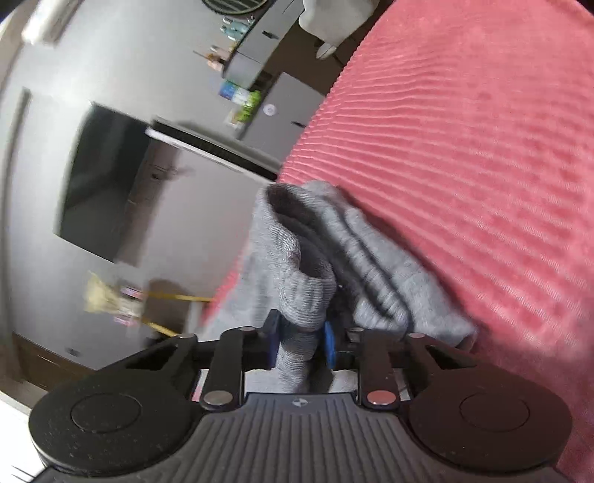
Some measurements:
How far off is the pink ribbed bedspread @ (483, 167) from whoever took this picture? (in meters) Number only.
0.17

Along the viewing direction, how far away is the spot at (115, 89)? (in meters) Number only.
1.17

Kindly provide the distance between the pink ribbed bedspread @ (483, 167) and the spot at (115, 89). (in meters) Number only.
1.83

